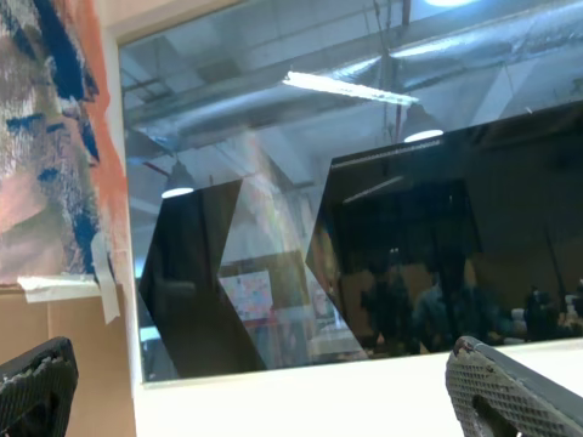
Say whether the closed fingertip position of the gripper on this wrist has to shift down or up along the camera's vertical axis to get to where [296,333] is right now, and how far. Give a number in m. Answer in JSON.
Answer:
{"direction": "down", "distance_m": 0.191}

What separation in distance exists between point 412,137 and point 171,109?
532 mm

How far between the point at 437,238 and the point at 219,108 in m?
0.530

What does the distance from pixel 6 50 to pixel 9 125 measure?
5.73 inches

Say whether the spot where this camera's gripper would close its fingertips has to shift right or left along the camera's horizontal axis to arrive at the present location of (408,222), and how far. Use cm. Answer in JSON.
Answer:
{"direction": "right", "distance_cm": 22.8}

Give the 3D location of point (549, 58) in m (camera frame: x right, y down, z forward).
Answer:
(0.471, -0.293, 0.758)

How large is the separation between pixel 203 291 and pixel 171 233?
149mm

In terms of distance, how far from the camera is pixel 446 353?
719 millimetres

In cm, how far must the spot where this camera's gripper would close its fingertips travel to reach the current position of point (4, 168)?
70.0

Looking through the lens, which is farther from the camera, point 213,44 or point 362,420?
point 213,44

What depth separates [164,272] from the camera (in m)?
0.849

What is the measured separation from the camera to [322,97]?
831mm

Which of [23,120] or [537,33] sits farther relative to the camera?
[537,33]

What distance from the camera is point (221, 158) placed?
85.7 centimetres

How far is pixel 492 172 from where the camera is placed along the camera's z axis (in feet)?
2.463

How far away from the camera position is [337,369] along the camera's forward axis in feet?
2.446

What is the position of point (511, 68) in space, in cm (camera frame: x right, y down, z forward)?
(41.0, -28.0, 76.8)

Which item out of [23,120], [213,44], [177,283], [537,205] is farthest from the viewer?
[213,44]

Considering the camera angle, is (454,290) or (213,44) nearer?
(454,290)

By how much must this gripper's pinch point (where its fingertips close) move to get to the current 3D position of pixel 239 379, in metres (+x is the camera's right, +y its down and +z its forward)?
(-0.094, 0.285, 0.678)

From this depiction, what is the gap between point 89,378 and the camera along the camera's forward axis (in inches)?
26.64

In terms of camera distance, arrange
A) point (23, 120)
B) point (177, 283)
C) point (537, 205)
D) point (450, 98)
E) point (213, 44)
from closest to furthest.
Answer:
point (23, 120), point (537, 205), point (450, 98), point (177, 283), point (213, 44)

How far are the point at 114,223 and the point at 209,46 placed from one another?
460mm

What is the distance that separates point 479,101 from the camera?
772mm

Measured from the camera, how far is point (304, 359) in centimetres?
76.8

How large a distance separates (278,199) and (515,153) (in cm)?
44.6

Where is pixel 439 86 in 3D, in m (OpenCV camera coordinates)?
(0.284, -0.256, 0.789)
